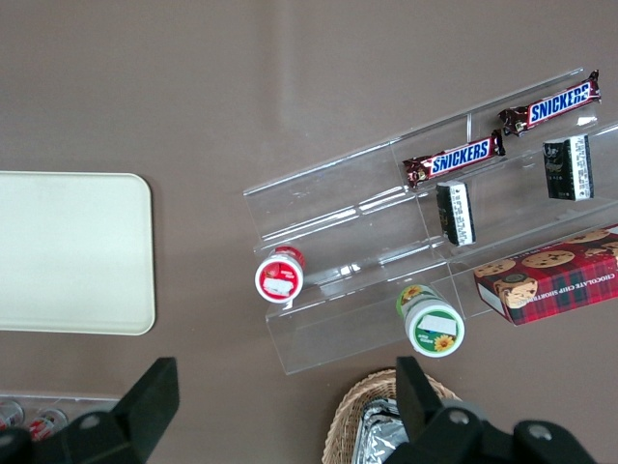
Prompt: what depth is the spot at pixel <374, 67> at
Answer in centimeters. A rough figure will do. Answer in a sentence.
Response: In camera coordinates, the spot at pixel <374, 67> has a depth of 54 centimeters.

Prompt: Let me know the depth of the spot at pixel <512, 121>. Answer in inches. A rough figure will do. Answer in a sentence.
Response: The camera sees the spot at pixel <512, 121> at a depth of 20 inches.

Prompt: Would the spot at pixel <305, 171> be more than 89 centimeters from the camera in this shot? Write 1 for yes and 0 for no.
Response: 0

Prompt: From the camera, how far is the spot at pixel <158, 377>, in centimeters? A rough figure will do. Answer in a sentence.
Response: The spot at pixel <158, 377> lies at roughly 13 centimeters from the camera.

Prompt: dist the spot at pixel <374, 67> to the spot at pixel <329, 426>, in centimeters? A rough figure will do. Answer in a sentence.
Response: The distance of the spot at pixel <374, 67> from the spot at pixel <329, 426> is about 55 centimeters.

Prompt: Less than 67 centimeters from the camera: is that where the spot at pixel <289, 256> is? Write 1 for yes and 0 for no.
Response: 1

